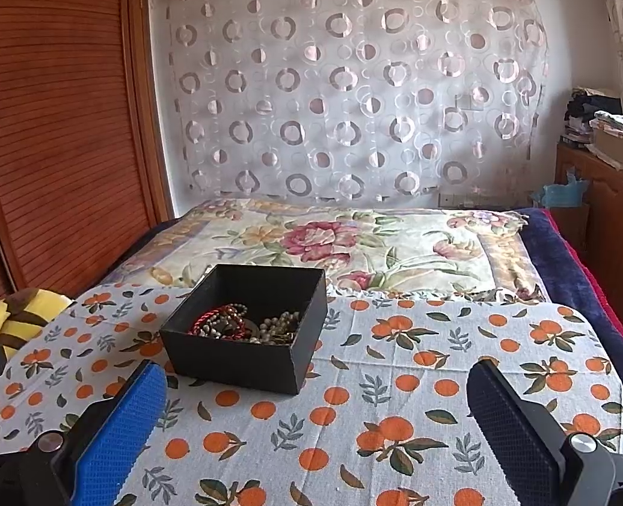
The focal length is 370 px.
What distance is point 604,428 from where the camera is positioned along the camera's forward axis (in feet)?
0.683

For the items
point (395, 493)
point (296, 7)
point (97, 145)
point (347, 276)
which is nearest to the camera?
point (395, 493)

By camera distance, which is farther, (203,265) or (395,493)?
(203,265)

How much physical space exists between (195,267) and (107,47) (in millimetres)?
881

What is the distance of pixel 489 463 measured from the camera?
21.4 cm

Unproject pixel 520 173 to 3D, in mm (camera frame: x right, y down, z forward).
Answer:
(1235, -479, 1912)

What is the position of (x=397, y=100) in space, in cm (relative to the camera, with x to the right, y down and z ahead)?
(48.2, -86.9, 193.6)

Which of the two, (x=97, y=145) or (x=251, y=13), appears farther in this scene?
(x=251, y=13)

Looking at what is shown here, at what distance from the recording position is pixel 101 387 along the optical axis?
31.3 centimetres

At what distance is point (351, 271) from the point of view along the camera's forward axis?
3.473 ft

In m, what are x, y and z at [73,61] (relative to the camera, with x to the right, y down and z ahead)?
(-0.768, -0.620, 0.892)

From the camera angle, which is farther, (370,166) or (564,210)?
(370,166)

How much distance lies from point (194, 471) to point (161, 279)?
2.704 feet

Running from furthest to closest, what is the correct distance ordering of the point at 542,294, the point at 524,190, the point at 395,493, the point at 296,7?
the point at 524,190
the point at 296,7
the point at 542,294
the point at 395,493

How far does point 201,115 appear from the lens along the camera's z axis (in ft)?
7.139

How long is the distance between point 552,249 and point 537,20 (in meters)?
1.502

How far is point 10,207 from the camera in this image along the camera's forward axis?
742 millimetres

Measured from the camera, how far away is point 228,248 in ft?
4.064

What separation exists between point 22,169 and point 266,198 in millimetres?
1651

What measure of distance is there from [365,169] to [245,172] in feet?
2.487

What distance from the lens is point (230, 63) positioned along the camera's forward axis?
6.580ft

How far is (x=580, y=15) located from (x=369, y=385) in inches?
96.82

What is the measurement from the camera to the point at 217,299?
0.409 m
